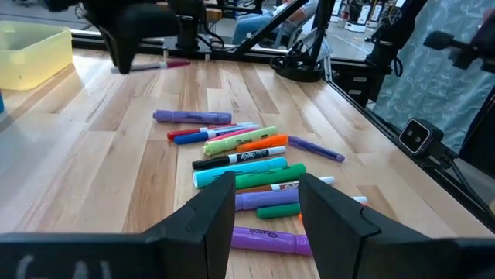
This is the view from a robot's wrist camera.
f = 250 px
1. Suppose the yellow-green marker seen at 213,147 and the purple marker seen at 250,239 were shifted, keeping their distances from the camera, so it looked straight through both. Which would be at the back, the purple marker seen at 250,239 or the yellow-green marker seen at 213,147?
the yellow-green marker
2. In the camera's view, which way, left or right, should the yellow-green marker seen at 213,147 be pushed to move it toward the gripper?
right
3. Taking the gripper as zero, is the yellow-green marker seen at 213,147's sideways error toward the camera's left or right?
left
